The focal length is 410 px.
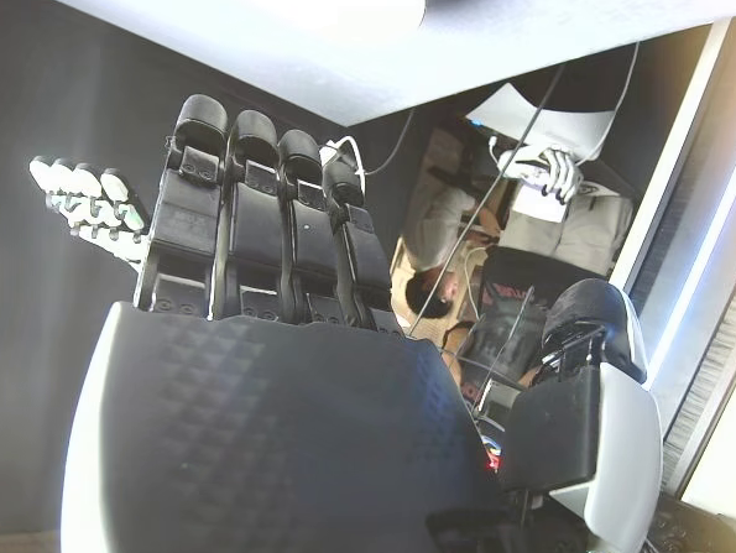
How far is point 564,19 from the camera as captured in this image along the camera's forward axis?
0.29 meters

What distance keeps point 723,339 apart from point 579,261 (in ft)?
4.05

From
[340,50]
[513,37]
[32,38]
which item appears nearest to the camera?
[513,37]

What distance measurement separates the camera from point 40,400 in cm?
72.0

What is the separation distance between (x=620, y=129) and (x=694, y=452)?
2.680ft

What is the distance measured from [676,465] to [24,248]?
981 mm

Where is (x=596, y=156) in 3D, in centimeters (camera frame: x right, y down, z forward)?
(53.9, -28.3, 96.1)

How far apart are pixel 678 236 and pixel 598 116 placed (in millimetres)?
586

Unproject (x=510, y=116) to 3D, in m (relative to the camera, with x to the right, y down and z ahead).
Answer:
(0.325, -0.363, 0.953)

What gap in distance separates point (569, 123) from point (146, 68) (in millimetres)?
837

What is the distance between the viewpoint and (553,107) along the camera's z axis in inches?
35.21

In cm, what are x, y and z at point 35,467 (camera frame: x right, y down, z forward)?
(-60.1, 34.3, 72.5)

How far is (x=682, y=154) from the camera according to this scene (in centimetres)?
44.4

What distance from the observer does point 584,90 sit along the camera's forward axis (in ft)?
2.96

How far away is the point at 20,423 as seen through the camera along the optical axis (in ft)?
2.35

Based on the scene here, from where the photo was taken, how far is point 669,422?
379mm

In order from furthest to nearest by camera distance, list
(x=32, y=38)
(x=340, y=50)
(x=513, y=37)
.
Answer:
1. (x=32, y=38)
2. (x=340, y=50)
3. (x=513, y=37)

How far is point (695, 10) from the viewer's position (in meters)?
0.24

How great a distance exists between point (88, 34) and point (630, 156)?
1132 millimetres

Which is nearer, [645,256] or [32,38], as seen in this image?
[645,256]

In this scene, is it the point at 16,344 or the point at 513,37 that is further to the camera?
the point at 16,344

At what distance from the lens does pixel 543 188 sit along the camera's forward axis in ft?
3.42
